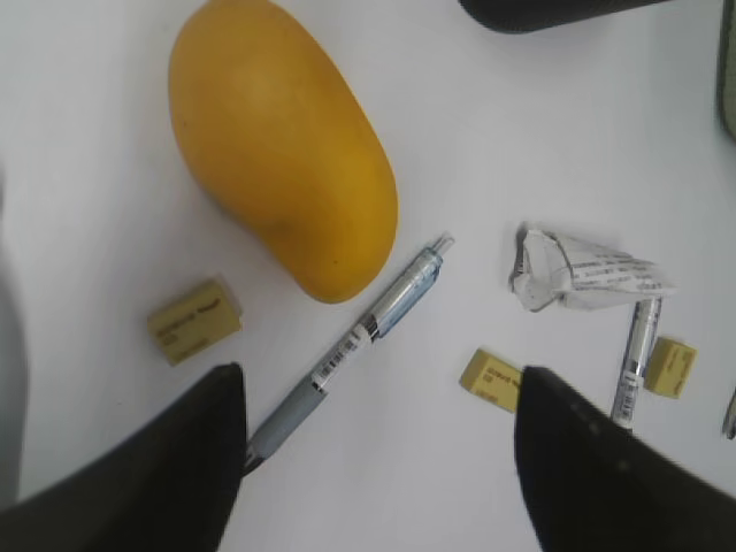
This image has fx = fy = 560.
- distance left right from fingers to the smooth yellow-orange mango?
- 0.034 m to the left.
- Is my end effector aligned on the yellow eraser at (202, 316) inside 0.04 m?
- No.
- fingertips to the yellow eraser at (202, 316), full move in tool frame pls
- 0.072 m to the left, 0.032 m down and 0.112 m forward.
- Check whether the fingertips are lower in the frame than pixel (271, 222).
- Yes.
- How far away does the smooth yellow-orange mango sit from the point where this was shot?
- Approximately 0.194 m.
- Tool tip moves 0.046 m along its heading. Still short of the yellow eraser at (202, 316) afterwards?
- Yes.
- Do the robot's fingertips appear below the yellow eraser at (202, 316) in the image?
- Yes.
